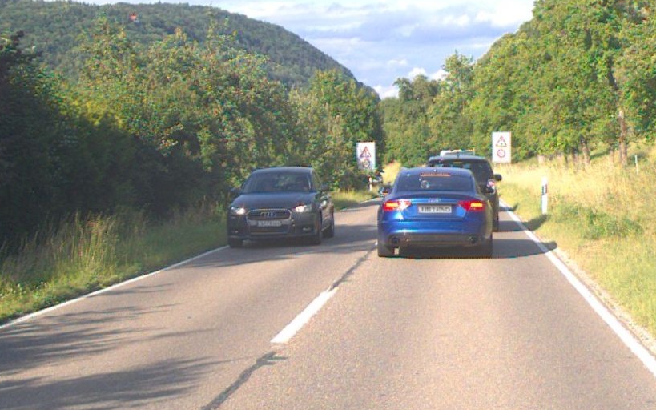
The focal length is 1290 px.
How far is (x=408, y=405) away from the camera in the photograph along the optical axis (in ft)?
26.4

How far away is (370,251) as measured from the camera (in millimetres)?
21689

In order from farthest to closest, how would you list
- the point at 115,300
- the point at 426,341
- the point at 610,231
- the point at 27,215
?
the point at 27,215 → the point at 610,231 → the point at 115,300 → the point at 426,341

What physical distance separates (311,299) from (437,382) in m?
5.89

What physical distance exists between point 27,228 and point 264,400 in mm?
21682

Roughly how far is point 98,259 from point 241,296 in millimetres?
4228

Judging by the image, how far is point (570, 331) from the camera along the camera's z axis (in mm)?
11552

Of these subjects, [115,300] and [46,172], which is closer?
[115,300]

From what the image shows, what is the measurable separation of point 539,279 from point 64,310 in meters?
5.98

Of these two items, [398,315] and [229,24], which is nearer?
[398,315]

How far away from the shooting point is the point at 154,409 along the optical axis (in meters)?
8.26

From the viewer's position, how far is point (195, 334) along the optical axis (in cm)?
1182

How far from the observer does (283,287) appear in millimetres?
16153

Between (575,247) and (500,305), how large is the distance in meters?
8.83

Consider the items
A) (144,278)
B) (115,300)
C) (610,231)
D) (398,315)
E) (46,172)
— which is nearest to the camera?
(398,315)

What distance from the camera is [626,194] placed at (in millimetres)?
30814

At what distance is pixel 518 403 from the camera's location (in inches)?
317

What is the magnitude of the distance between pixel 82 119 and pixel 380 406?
25371 millimetres

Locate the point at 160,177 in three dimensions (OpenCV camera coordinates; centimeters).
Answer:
(-470, -76, 3790)

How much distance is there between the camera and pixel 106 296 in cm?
1589

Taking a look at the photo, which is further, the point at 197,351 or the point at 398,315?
the point at 398,315

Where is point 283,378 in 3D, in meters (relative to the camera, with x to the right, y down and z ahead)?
(-0.30, 1.16, 9.24)

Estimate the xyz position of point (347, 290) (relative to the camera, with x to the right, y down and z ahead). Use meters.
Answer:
(0.23, 0.96, 15.41)
